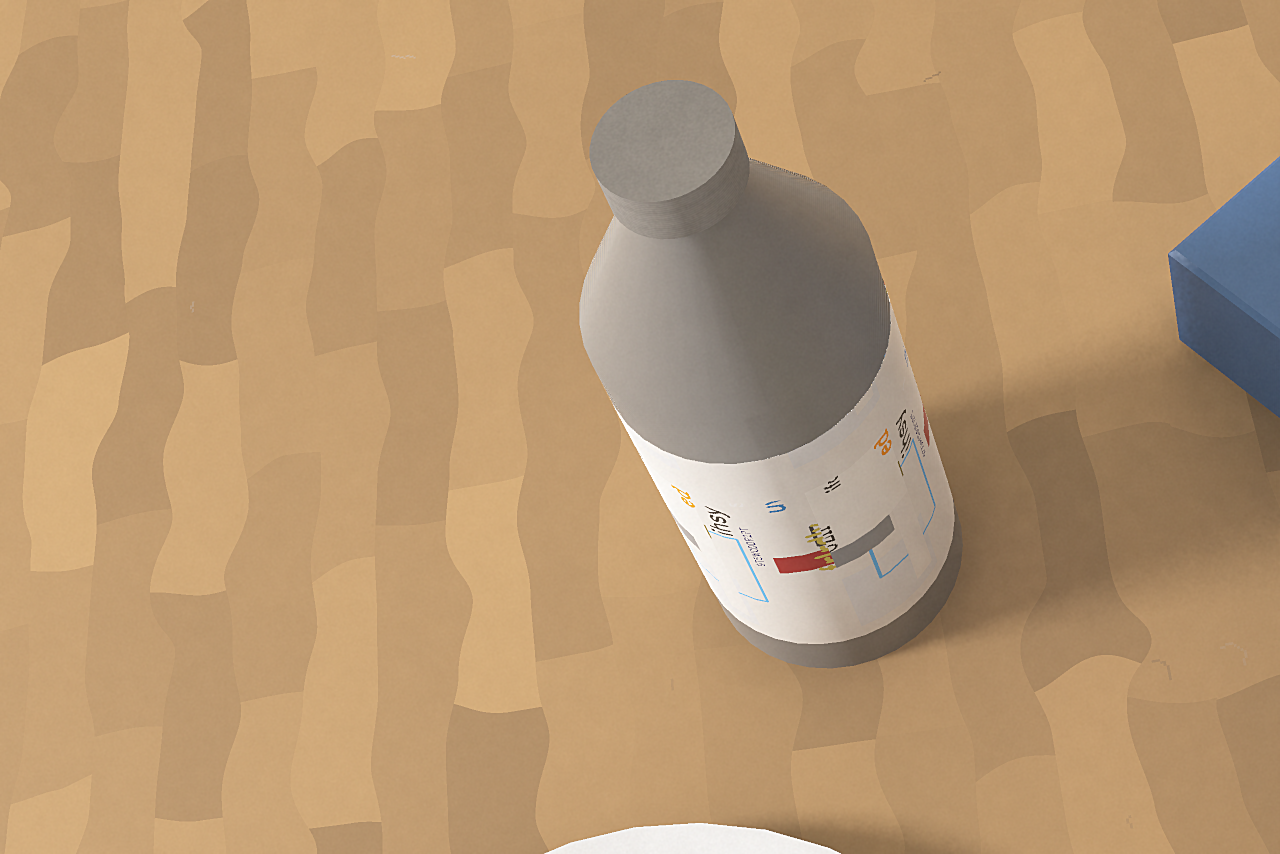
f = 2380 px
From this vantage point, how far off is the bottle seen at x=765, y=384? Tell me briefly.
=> Roughly 49.8 cm from the viewpoint.
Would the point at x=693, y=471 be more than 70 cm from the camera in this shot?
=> no
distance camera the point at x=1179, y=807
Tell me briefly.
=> Approximately 56.6 cm.
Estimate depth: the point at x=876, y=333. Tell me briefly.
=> Roughly 51.4 cm from the viewpoint.
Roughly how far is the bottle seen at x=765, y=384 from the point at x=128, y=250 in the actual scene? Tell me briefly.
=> Roughly 31.1 cm.
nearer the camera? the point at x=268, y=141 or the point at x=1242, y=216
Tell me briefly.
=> Going with the point at x=1242, y=216.
